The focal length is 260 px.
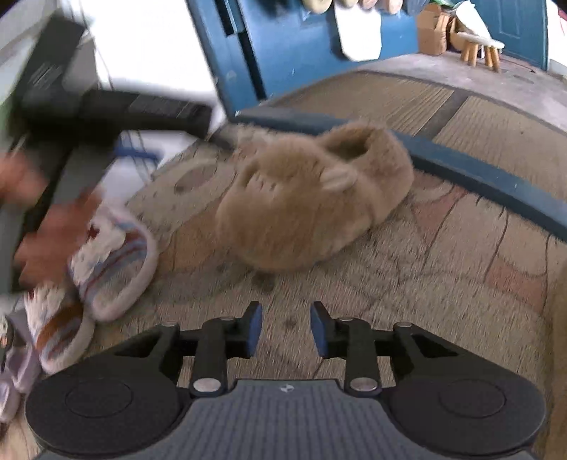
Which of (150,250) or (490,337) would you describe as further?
(150,250)

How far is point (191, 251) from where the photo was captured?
0.313 m

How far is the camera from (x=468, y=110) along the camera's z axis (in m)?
0.531

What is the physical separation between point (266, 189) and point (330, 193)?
0.182ft

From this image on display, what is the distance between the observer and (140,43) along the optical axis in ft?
1.200

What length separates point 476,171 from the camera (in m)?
0.275

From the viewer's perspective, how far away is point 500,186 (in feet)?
0.814

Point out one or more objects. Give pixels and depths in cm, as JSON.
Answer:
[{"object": "patterned doormat", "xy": [444, 283], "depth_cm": 20.8}, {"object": "pink-and-white striped slipper", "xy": [113, 262], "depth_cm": 25.6}, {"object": "fluffy brown animal-face slipper", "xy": [312, 202], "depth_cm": 21.3}]

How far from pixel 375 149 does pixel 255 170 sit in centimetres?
11.9

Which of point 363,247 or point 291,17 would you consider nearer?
point 363,247

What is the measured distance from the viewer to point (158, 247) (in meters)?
0.333

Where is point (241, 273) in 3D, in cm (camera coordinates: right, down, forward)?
(-4.4, 4.5, 27.1)

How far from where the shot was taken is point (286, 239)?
222 mm

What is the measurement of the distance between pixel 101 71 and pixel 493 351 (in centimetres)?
67.2

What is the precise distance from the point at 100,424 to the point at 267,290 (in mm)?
219

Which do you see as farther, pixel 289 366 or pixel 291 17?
pixel 291 17

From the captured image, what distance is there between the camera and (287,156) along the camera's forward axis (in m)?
0.231

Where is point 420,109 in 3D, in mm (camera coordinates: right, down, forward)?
(343, -310, 557)
